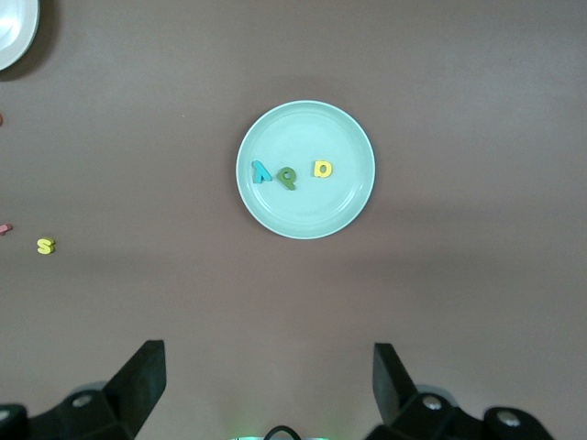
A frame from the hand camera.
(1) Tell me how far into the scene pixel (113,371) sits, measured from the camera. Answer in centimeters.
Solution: 61.2 cm
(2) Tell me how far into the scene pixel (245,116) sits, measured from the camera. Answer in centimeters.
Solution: 50.8 cm
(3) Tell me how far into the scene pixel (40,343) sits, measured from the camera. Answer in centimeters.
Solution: 59.2 cm
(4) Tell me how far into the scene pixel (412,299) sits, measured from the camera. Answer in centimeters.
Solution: 59.5 cm
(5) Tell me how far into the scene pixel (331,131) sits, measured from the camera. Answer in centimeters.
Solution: 51.0 cm
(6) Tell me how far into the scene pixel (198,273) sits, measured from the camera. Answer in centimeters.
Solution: 56.9 cm
